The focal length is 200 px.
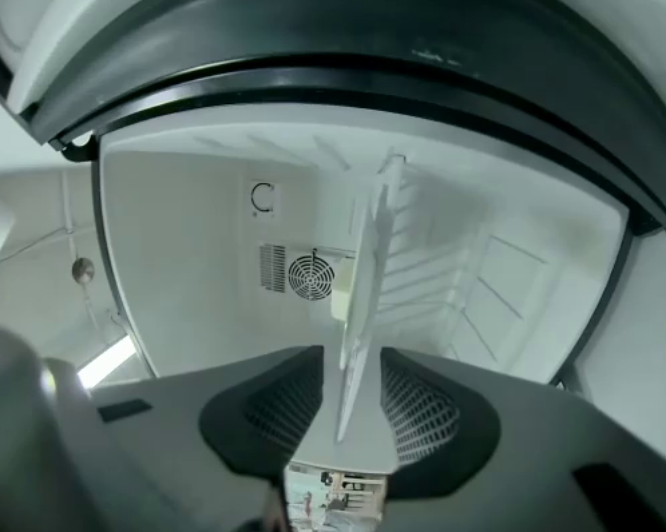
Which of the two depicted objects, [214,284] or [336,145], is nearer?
[336,145]

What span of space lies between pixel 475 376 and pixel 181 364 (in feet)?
1.100

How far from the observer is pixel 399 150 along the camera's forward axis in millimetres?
97

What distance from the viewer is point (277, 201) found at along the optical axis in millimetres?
306

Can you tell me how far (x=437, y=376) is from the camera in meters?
0.068

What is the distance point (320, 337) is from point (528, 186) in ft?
1.283

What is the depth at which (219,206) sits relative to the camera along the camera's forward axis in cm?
28.3

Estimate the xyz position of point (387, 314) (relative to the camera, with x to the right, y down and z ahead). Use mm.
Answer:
(97, 89, 353)

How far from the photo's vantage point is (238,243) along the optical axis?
1.124ft

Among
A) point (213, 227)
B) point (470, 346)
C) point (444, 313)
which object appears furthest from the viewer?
point (444, 313)

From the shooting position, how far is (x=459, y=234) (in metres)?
0.274

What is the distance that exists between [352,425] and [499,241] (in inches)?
13.41

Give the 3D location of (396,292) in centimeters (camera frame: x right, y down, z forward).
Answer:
(10.8, 4.6, 33.4)

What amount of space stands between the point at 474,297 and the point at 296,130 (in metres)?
0.308

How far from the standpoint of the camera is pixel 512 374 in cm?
15.4

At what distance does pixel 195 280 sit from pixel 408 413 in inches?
11.65

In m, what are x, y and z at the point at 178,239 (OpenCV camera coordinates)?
(-0.191, -0.029, 0.219)

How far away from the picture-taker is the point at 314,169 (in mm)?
273

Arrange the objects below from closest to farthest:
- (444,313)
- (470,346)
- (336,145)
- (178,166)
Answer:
(336,145) → (178,166) → (470,346) → (444,313)

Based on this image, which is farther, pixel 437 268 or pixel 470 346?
pixel 437 268

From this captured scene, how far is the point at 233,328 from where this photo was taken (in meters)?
0.373

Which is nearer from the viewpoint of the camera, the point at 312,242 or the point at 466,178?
the point at 466,178

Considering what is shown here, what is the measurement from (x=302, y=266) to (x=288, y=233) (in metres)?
0.060
